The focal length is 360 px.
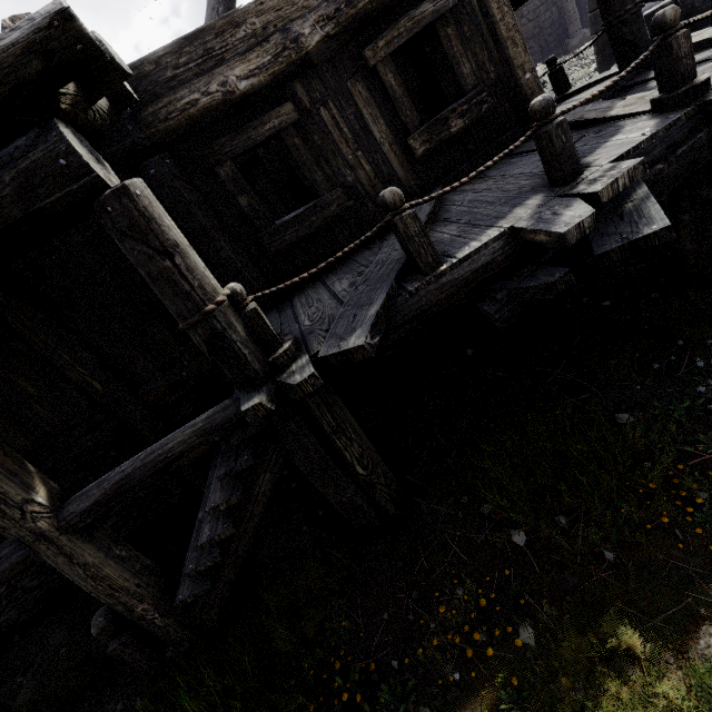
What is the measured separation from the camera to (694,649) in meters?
2.07

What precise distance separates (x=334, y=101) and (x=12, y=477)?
523cm

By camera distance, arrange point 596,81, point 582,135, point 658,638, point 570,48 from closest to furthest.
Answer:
point 658,638, point 582,135, point 596,81, point 570,48

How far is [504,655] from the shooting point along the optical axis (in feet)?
8.41

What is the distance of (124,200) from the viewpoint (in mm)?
2527

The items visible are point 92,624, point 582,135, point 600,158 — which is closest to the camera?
point 600,158

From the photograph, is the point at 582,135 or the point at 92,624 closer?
the point at 92,624

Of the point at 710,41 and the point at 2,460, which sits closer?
the point at 2,460

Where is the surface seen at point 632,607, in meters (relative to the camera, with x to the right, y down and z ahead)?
(1.86, 1.70, 2.40)

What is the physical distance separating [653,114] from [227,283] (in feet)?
16.7

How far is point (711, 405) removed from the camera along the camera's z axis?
9.74ft

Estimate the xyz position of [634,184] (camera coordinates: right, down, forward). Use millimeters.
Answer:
(2481, -1530, 3170)

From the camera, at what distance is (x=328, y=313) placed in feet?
12.0

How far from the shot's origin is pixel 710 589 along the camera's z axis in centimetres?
228

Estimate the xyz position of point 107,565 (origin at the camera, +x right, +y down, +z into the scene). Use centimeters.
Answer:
(-232, 195, 332)

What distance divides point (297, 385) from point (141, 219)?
5.41 ft

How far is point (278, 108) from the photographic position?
14.4 ft

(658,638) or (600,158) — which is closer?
(658,638)

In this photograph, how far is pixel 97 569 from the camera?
3.27 meters

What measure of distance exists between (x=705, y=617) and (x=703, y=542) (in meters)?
0.52

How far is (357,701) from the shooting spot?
274 cm

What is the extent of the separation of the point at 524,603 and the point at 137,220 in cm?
407

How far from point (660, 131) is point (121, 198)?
14.9 ft
